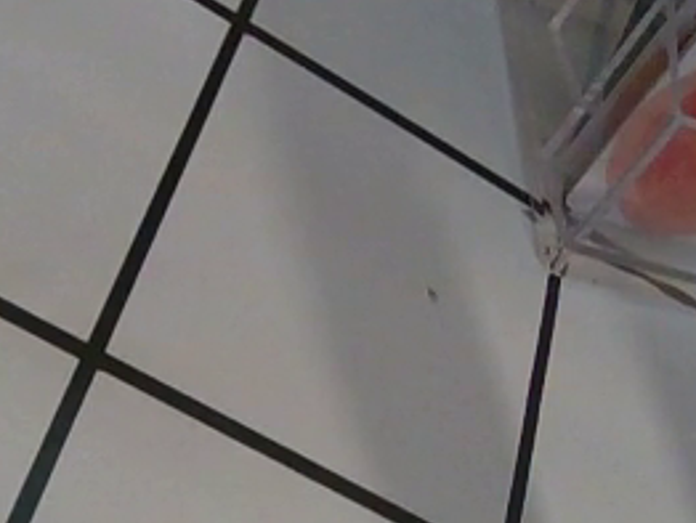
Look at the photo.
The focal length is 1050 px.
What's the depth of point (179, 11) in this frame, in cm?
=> 25.0 centimeters
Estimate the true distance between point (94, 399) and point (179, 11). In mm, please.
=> 102 millimeters
